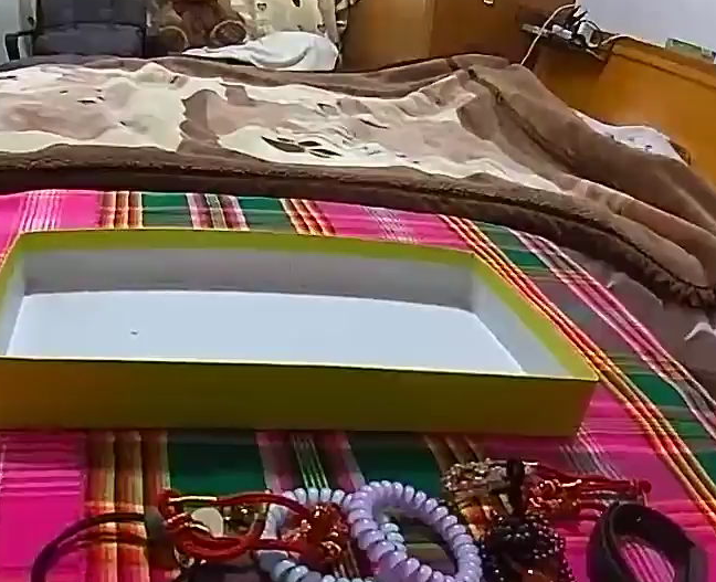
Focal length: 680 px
Let me know the depth of the point at (212, 434). Report lengths in millimeters.
264
does the point at (545, 476) exceed 460mm in distance from the camera
no
How far from the camera would you say the point at (204, 2) is, in millimeters?
2511
please estimate depth for the point at (69, 41)
Report lengths in millimeters.
2320
How far apart, point to point, are the point at (156, 163) and the point at (307, 44), in millimeters?
2043
